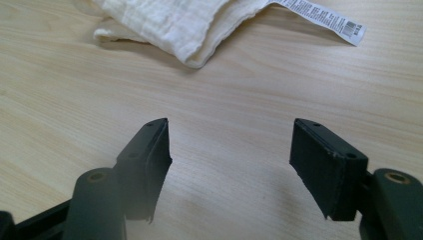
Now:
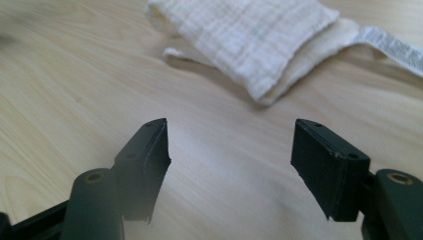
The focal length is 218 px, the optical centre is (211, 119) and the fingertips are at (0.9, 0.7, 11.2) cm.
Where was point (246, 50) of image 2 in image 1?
[170, 20]
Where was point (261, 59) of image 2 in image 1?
[185, 26]
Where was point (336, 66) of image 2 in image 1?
[256, 28]
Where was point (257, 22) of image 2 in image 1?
out of view
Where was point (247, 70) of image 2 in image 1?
[172, 36]
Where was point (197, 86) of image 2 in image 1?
[130, 62]
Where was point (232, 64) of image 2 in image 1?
[158, 32]
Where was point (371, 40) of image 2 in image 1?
[280, 1]
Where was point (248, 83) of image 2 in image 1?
[174, 47]
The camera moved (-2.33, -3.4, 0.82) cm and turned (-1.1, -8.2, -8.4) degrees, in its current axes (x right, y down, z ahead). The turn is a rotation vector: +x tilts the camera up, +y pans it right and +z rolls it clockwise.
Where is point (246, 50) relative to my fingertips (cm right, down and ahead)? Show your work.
Match in image 1: (170, 20)
Lens distortion: small
Without the rotation = (170, 20) rotated by (1.1, 8.2, 8.4) degrees = (216, 13)
Shift in y = 13 - 50 = -37 px
Pixels from centre = 13 - 119 = -106 px
Depth = (focal length × move down - pixels from centre × move ahead) / shift = (218 × (-3.4) - (-106) × 0.82) / (-37) = (-741.2 - (-86.92)) / (-37) = -654.28 / (-37) = 17.7 cm
Right of the camera = (x - centre x) × depth / focal length = (246 - 211) × 17.7 / 218 = 2.8 cm
Down from the camera = (y - centre y) × depth / focal length = (50 - 119) × 17.7 / 218 = -5.6 cm
Offset = (right, down, depth) - fingertips = (2.8, -5.6, 17.7) - (0.9, 0.7, 11.2) = (1.9, -6.3, 6.5) cm
Between the fingers? no
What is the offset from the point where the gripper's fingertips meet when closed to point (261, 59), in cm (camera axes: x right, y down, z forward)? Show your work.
Match in image 1: (185, 26)
Lens distortion: small
Without the rotation = (185, 26) rotated by (1.1, 8.2, 8.4) degrees = (230, 21)
Shift in y = 21 - 59 = -38 px
Pixels from centre = 21 - 119 = -98 px
Depth = (focal length × move down - pixels from centre × move ahead) / shift = (218 × (-3.4) - (-98) × 0.82) / (-38) = (-741.2 - (-80.36)) / (-38) = -660.84 / (-38) = 17.4 cm
Right of the camera = (x - centre x) × depth / focal length = (261 - 211) × 17.4 / 218 = 4.0 cm
Down from the camera = (y - centre y) × depth / focal length = (59 - 119) × 17.4 / 218 = -4.8 cm
Offset = (right, down, depth) - fingertips = (4.0, -4.8, 17.4) - (0.9, 0.7, 11.2) = (3.1, -5.5, 6.2) cm
Between the fingers? no
